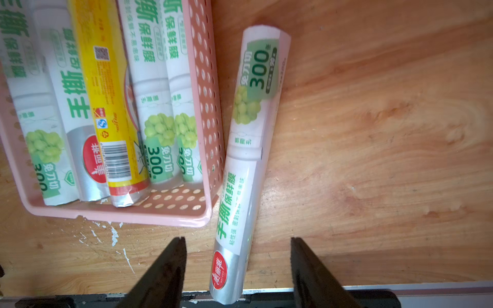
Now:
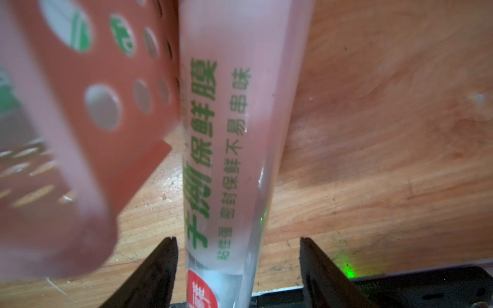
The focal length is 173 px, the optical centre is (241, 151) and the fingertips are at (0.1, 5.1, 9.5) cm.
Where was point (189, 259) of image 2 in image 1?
[217, 245]
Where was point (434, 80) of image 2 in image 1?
[330, 178]
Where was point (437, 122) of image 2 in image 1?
[337, 196]
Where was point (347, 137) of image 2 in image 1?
[295, 198]
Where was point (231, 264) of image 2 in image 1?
[235, 248]
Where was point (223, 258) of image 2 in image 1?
[231, 243]
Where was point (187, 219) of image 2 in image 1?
[219, 224]
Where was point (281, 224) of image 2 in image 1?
[264, 242]
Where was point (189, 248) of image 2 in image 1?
[218, 239]
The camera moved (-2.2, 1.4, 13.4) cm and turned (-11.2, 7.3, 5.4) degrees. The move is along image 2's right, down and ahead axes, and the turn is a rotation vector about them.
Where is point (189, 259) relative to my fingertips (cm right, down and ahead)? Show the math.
Match in image 1: (217, 245)
Lens distortion: small, but non-square pixels can throw off triangulation
Depth ≈ 9.6 cm
Right of the camera ≈ -2.9 cm
Down from the camera ≈ 5.7 cm
Offset = (right, down, depth) - fingertips = (-2.9, 5.7, 9.6) - (0.1, 5.1, 9.5) = (-3.0, 0.6, 0.1) cm
Would closing now pinch that exact spot? maybe
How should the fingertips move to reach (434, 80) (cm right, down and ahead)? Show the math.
Match in image 1: (330, 178)
Lens distortion: small
Corrected for the turn = (330, 178) rotated by (11.2, -7.3, -5.4) degrees = (304, 136)
Disparity in x = 304 - 434 = -130 px
Pixels from centre = 304 - 241 = 63 px
Depth = (focal length · move right - pixels from centre · move ahead) / disparity = (173 · (-2.2) - 63 · 13.4) / (-130) = (-380.6 - 844.2) / (-130) = -1224.8 / (-130) = 9.4 cm
Right of the camera ≈ 10.5 cm
Down from the camera ≈ -3.5 cm
Offset = (right, down, depth) - fingertips = (10.5, -3.5, 9.4) - (0.1, 5.1, 9.5) = (10.4, -8.6, -0.1) cm
Would closing now pinch that exact spot? no
